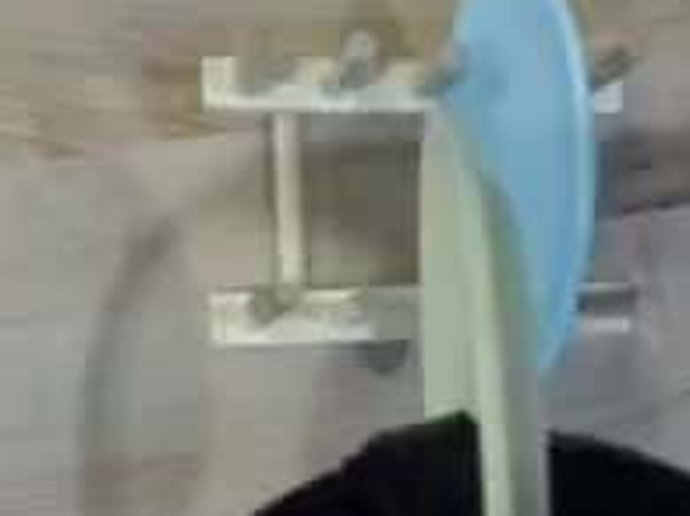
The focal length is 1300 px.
So how far away from us is the dish rack seen at (291, 196) in this picture (cm)? Tell me briefly.
I'd estimate 39.1 cm.
What's the range from the camera to the spot at pixel (118, 500) (cm)? Tell me briefly.
38.9 cm, roughly.
What is the direct line distance between the dish rack seen at (291, 196) and the spot at pixel (132, 252) (cm)? Tell me briefly.
That's roughly 5.0 cm.
